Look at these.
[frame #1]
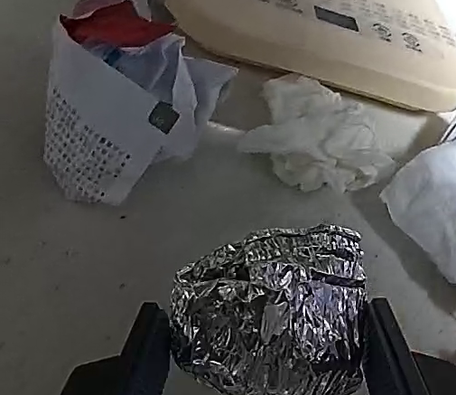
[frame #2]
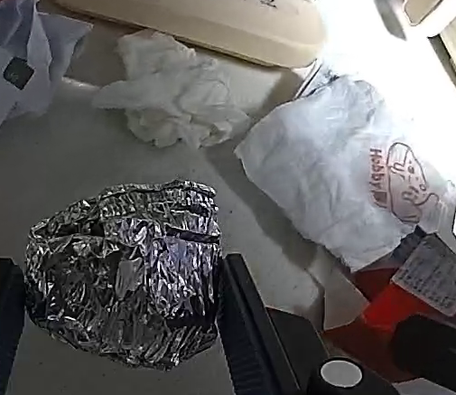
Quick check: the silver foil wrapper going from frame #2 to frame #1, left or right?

Right.

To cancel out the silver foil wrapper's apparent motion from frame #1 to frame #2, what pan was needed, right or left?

Left.

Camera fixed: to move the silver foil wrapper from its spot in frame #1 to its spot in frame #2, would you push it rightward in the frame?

No.

